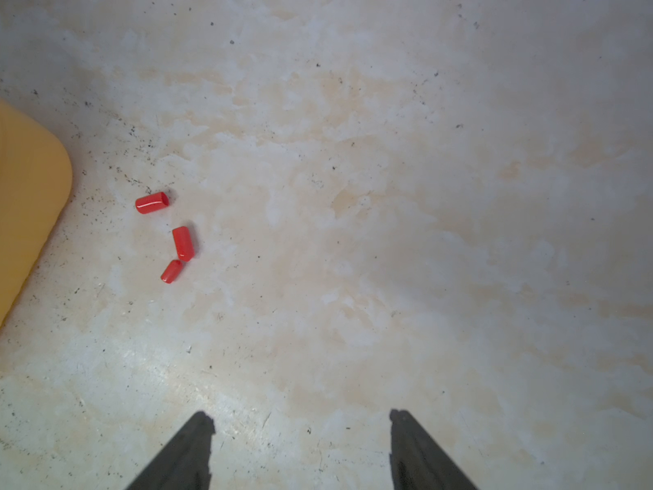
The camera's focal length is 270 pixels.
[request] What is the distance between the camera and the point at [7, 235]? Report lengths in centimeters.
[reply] 16.3 centimeters
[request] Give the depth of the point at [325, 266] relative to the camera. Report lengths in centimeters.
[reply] 20.3 centimeters
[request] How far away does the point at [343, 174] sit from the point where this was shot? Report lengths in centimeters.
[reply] 20.9 centimeters
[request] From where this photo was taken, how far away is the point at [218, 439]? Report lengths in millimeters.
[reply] 195 millimeters
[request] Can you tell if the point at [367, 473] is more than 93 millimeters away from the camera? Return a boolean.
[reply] true
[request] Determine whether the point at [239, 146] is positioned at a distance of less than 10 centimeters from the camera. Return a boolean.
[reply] false
